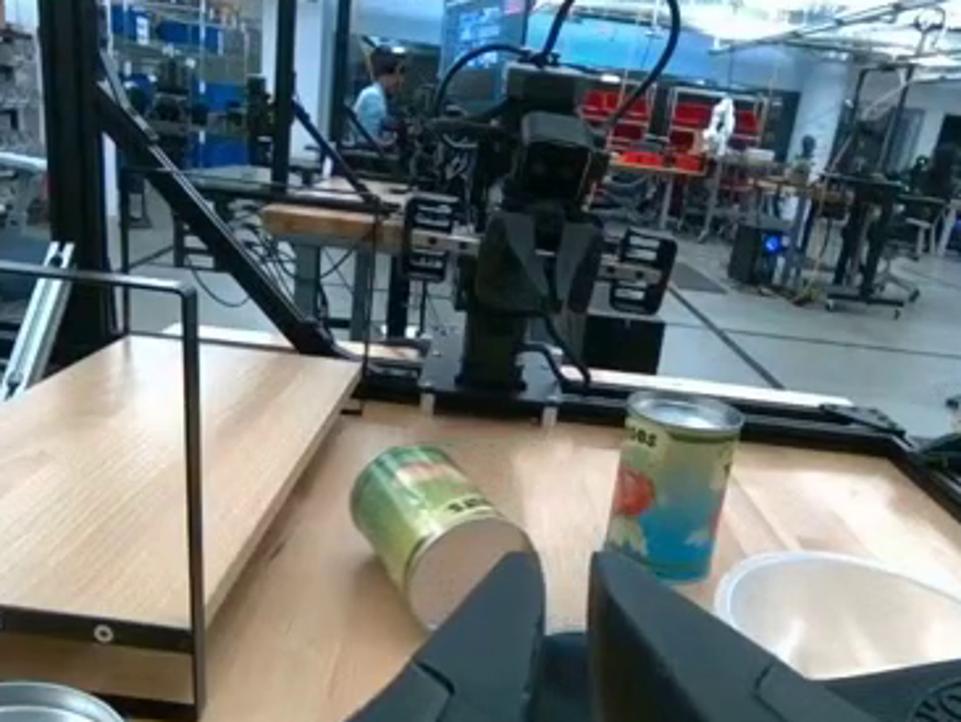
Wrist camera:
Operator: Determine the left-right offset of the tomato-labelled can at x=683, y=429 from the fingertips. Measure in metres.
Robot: Should be 0.099 metres to the right.
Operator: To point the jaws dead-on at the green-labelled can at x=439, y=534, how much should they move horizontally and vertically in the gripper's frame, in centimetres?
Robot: It's 3.2 centimetres to the left and 11.9 centimetres down.
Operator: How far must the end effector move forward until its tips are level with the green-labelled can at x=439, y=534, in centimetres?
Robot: 26.5 centimetres.
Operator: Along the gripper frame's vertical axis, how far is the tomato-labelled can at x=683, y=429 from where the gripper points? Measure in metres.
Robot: Move the gripper 0.096 metres down.
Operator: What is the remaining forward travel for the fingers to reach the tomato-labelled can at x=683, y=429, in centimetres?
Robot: About 35.1 centimetres along the axis.
